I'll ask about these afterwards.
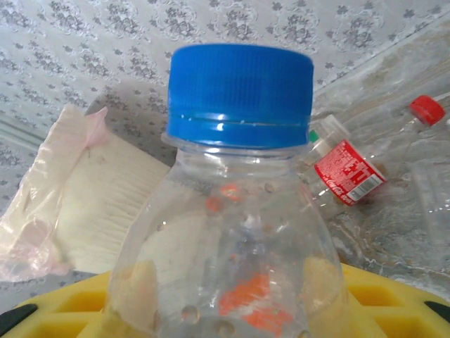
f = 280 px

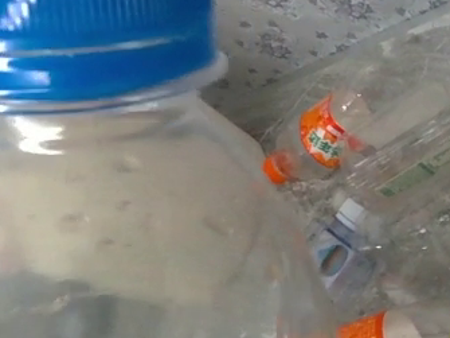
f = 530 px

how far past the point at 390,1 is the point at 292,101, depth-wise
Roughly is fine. 8 centimeters
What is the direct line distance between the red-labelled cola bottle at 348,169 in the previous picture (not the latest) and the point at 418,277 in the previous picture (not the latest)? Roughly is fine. 11 centimeters
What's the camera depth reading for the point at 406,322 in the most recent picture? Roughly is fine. 33 centimeters
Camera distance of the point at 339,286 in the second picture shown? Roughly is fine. 43 centimeters
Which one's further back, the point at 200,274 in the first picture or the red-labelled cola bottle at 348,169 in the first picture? the red-labelled cola bottle at 348,169 in the first picture
